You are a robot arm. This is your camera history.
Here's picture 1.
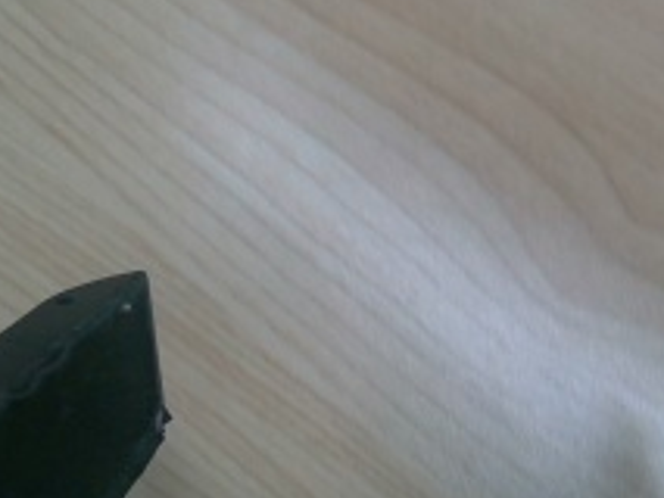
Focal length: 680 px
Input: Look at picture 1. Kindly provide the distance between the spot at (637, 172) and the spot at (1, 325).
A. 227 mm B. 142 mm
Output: B. 142 mm
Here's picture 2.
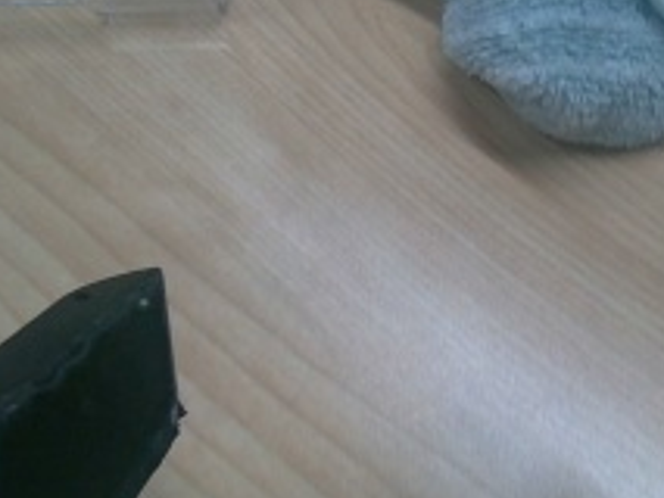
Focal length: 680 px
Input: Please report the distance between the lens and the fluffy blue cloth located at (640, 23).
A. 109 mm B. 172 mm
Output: B. 172 mm
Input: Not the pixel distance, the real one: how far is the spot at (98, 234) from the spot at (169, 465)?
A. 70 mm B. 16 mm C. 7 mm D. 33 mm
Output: A. 70 mm
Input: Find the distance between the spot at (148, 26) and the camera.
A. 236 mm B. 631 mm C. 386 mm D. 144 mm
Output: A. 236 mm
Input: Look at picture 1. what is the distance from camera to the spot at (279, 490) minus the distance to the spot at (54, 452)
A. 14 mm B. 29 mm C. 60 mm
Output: C. 60 mm
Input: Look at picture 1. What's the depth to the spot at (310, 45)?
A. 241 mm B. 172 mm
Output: B. 172 mm
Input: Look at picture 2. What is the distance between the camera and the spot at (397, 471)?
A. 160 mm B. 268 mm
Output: A. 160 mm
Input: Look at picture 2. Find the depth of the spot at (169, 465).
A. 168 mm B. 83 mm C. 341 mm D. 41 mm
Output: A. 168 mm
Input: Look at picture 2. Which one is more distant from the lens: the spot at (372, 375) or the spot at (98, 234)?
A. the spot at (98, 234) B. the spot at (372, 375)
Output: A. the spot at (98, 234)
